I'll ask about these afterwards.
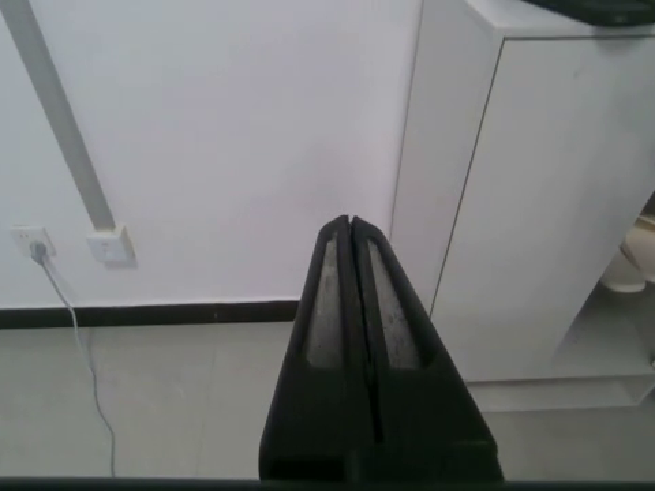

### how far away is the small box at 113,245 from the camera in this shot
76.3 centimetres

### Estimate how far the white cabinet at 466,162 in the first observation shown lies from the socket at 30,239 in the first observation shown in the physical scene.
73.0 centimetres

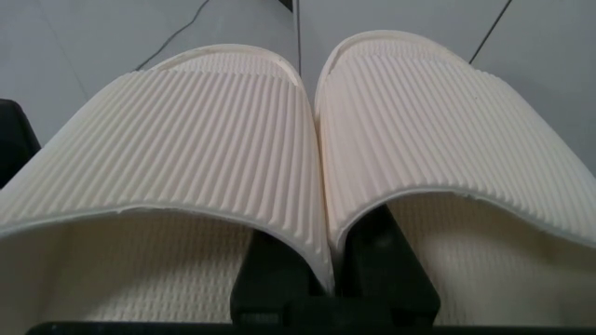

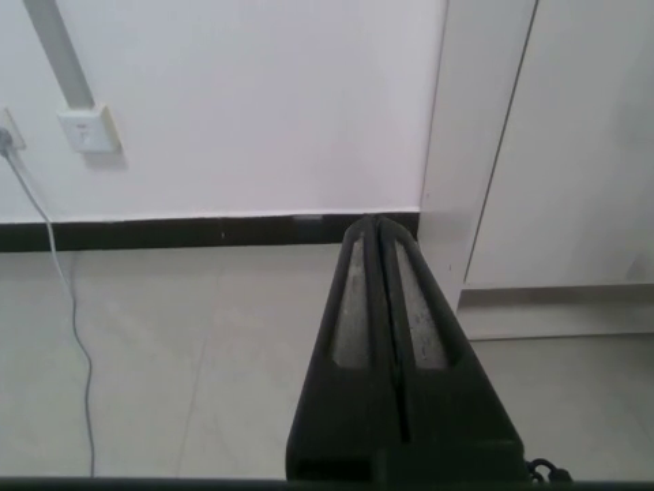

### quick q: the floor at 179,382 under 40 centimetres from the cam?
no

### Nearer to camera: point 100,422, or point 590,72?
point 590,72

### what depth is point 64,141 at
66.7 centimetres

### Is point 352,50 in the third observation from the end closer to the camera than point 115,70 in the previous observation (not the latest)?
yes

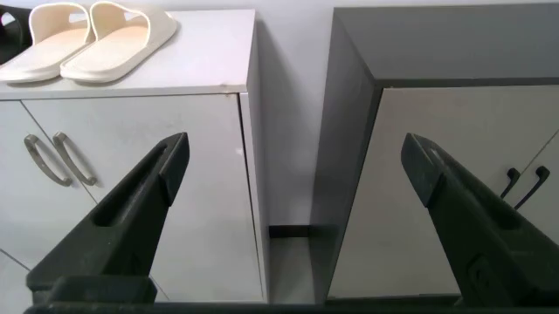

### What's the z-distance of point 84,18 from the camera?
48.5 centimetres

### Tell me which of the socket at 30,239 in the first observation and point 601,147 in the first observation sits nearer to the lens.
point 601,147 in the first observation

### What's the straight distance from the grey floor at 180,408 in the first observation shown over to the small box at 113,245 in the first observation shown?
32.2 centimetres

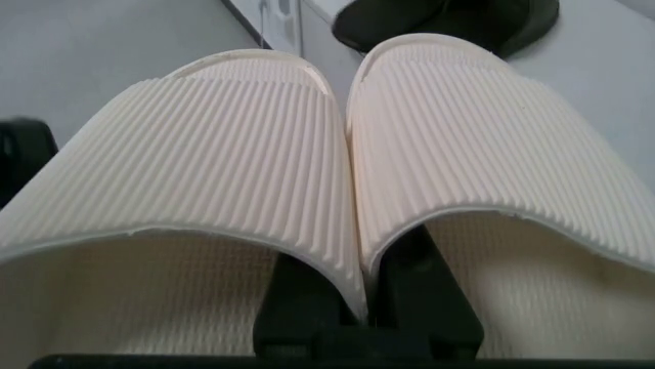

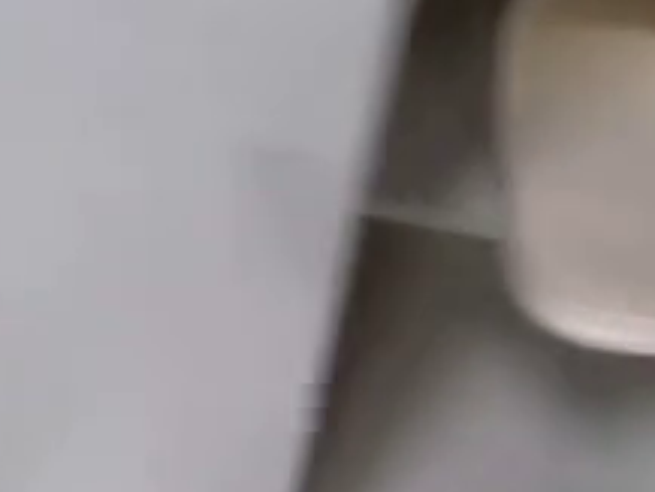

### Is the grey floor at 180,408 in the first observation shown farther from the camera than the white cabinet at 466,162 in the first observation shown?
yes

